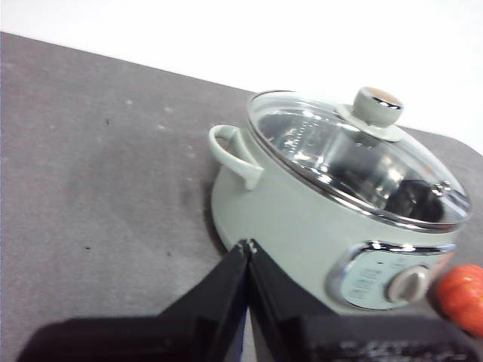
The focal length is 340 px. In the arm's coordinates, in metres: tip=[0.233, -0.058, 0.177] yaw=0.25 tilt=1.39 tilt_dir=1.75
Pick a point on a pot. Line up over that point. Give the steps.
Pot: at (301, 219)
Spot straight below the gripper: below the image
Error right in the image ≈ 0.068 m
Error up in the image ≈ 0.122 m
Image right, in the arm's axes = (cos(yaw), sin(yaw)) = (cos(0.25), sin(0.25)) = (0.969, 0.247)
Image up, in the arm's axes = (-sin(yaw), cos(yaw)) = (-0.247, 0.969)
Move = error right × image right + error up × image up = 0.068 × (0.969, 0.247) + 0.122 × (-0.247, 0.969) = (0.036, 0.135) m
New position = tip + move = (0.233, -0.058) + (0.036, 0.135) = (0.269, 0.077) m
Length of the move = √(0.036² + 0.135²) = 0.140 m
Lined up to begin with (within 0.02 m)? 0.140 ≥ 0.02, so no
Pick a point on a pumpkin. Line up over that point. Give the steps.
Pumpkin: at (462, 296)
Spot straight below the gripper: below the image
Error right in the image ≈ 0.296 m
Error up in the image ≈ 0.159 m
Image right, in the arm's axes = (cos(yaw), sin(yaw)) = (cos(0.25), sin(0.25)) = (0.969, 0.247)
Image up, in the arm's axes = (-sin(yaw), cos(yaw)) = (-0.247, 0.969)
Move = error right × image right + error up × image up = 0.296 × (0.969, 0.247) + 0.159 × (-0.247, 0.969) = (0.248, 0.227) m
New position = tip + move = (0.233, -0.058) + (0.248, 0.227) = (0.481, 0.169) m
Length of the move = √(0.248² + 0.227²) = 0.336 m
Lined up to begin with (within 0.02 m)? 0.336 ≥ 0.02, so no
